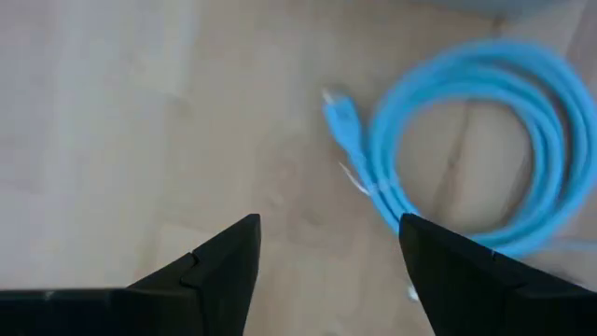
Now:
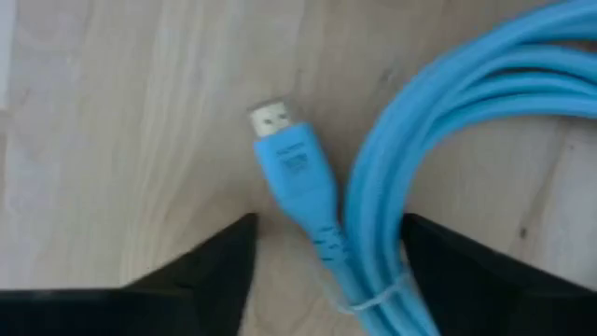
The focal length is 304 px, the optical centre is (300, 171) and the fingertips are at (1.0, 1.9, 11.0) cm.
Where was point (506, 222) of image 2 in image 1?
[439, 158]
